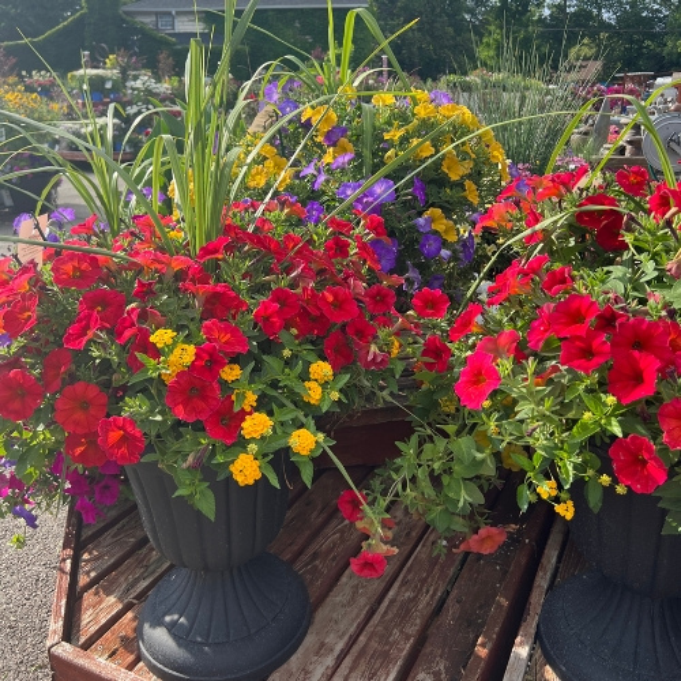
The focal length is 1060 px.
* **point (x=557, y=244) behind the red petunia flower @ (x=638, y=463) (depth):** 295 mm
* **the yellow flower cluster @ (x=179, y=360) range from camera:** 1140 mm
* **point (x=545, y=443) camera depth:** 1159 mm
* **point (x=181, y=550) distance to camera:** 1321 mm
